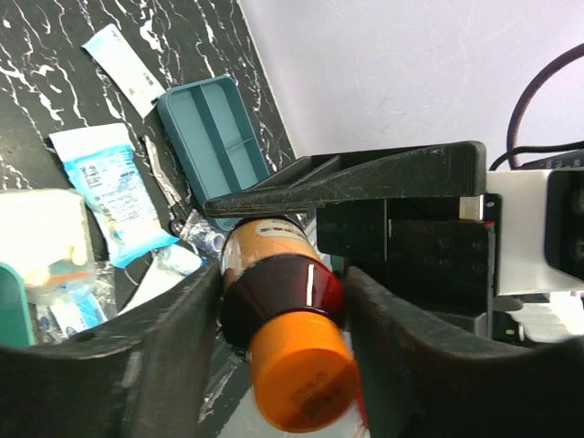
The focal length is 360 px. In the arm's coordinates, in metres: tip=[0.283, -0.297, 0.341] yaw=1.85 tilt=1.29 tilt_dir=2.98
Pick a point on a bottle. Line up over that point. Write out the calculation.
Bottle: at (280, 317)
Spot straight below the gripper: left of the image
Error right in the image ≈ -0.033 m (measured in the arm's xy plane; from this camera angle, the point appears right of the landing spot)
Error up in the image ≈ -0.018 m
Image right, in the arm's axes = (cos(yaw), sin(yaw)) = (cos(1.85), sin(1.85)) = (-0.276, 0.961)
Image up, in the arm's axes = (-sin(yaw), cos(yaw)) = (-0.961, -0.276)
Move = error right × image right + error up × image up = -0.033 × (-0.276, 0.961) + (-0.018) × (-0.961, -0.276) = (0.026, -0.027) m
Goal = tip + move = (0.283, -0.297) + (0.026, -0.027) = (0.309, -0.324) m
Length of the move = √(0.026² + (-0.027)²) = 0.037 m
Lined up before moving (within 0.02 m)? 0.037 ≥ 0.02, so no
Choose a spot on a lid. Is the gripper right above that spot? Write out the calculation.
Lid: at (303, 367)
Spot straight below the gripper: left of the image
Error right in the image ≈ -0.039 m (measured in the arm's xy plane; from this camera angle, the point appears right of the landing spot)
Error up in the image ≈ -0.029 m
Image right, in the arm's axes = (cos(yaw), sin(yaw)) = (cos(1.85), sin(1.85)) = (-0.276, 0.961)
Image up, in the arm's axes = (-sin(yaw), cos(yaw)) = (-0.961, -0.276)
Move = error right × image right + error up × image up = -0.039 × (-0.276, 0.961) + (-0.029) × (-0.961, -0.276) = (0.039, -0.029) m
Goal = tip + move = (0.283, -0.297) + (0.039, -0.029) = (0.322, -0.326) m
Length of the move = √(0.039² + (-0.029)²) = 0.049 m
Lined up (within 0.02 m)? 0.049 ≥ 0.02, so no
